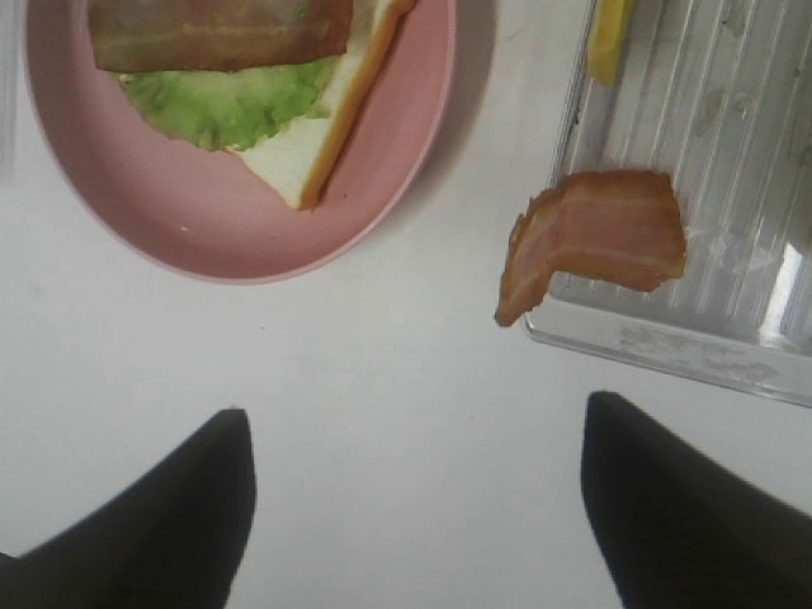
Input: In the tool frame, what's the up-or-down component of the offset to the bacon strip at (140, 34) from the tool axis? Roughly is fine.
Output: 7 cm up.
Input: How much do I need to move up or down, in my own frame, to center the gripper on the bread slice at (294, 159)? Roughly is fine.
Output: 2 cm up.
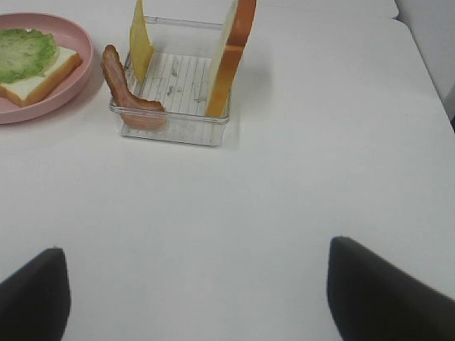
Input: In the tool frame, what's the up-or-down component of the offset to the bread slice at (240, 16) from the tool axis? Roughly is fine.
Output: 6 cm up.
